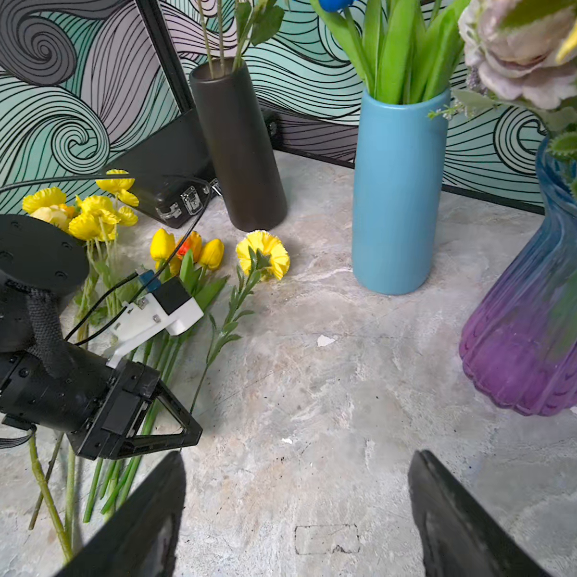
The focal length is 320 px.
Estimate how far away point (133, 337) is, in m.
0.288
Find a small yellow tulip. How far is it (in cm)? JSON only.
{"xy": [212, 255], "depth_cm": 47.6}
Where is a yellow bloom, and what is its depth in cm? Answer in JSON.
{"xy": [48, 197], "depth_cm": 51.7}
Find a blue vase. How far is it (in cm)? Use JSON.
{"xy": [401, 139], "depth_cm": 27.5}
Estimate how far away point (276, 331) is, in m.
0.412
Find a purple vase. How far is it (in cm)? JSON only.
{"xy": [548, 321], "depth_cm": 23.4}
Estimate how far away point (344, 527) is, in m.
0.281
